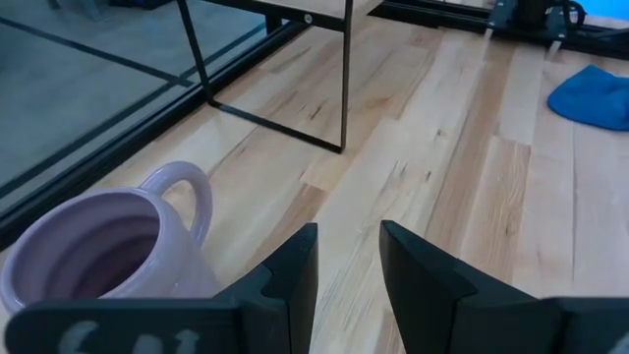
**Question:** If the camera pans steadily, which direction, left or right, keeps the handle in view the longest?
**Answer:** Left

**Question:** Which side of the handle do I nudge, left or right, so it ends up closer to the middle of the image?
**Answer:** Left

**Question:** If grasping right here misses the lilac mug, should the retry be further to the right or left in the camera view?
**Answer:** Left

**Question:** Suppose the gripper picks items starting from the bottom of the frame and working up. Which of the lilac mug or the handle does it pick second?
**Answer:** The handle

